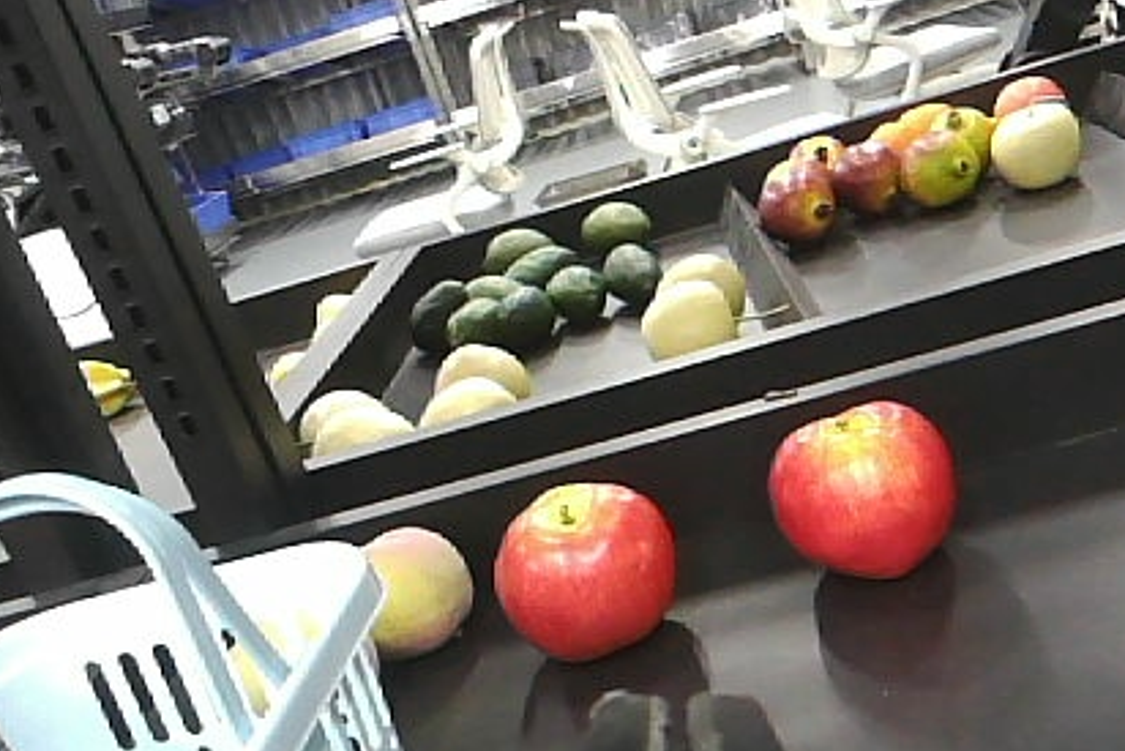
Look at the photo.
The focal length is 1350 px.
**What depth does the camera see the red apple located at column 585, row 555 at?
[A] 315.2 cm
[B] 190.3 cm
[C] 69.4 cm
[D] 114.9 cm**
C

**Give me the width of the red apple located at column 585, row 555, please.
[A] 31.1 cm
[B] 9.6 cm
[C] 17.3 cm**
B

